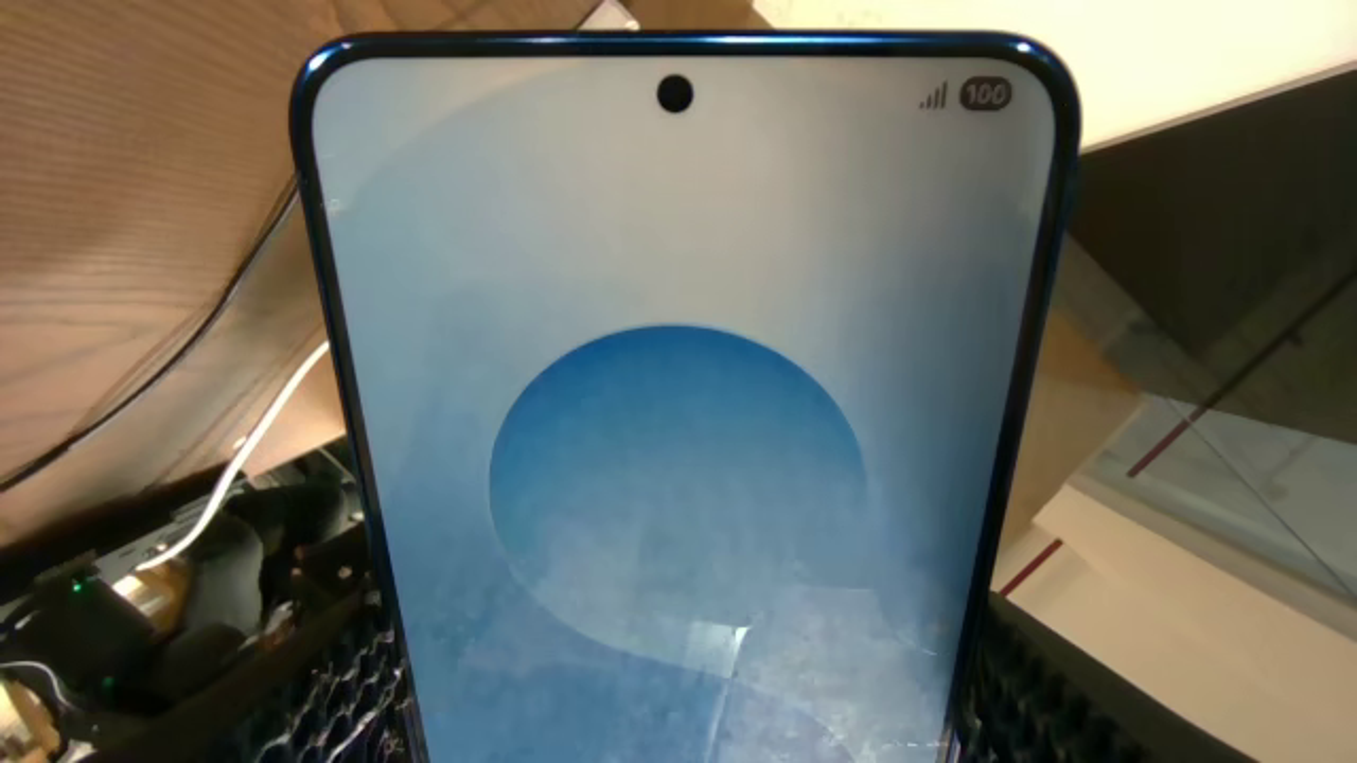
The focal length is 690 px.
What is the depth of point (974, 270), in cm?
7.1
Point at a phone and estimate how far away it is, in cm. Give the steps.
Location: (685, 244)
Edge pixels: (344, 398), (1025, 398)
Size in pixels = 1025 − 344 = 681 px
Physical size ≈ 7.6 cm
Depth = focal length × physical size ÷ size in pixels = 690 × 7.6 ÷ 681 = 7.7 cm
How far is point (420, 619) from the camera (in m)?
0.089
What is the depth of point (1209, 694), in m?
1.966
